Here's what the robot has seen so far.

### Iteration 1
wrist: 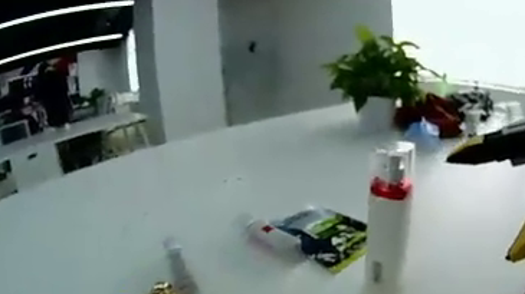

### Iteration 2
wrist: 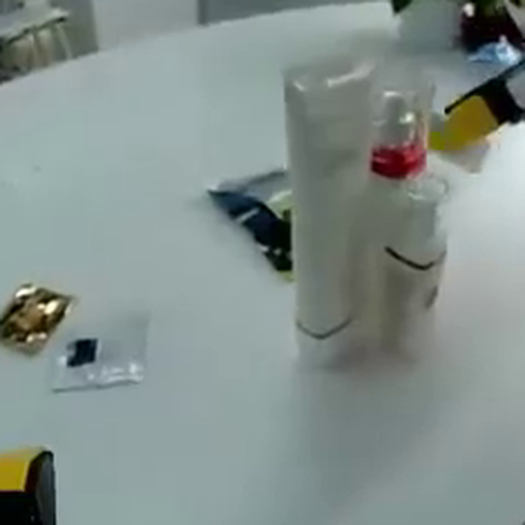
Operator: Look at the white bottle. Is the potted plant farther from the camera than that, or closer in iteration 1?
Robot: farther
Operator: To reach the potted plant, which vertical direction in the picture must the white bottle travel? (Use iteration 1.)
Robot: up
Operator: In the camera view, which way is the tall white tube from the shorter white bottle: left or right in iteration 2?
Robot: left
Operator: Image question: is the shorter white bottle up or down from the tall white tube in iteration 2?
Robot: down
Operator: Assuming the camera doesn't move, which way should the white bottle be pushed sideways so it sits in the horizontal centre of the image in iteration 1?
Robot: left
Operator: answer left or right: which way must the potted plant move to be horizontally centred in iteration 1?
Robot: left
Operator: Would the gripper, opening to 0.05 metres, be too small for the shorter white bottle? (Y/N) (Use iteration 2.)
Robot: N
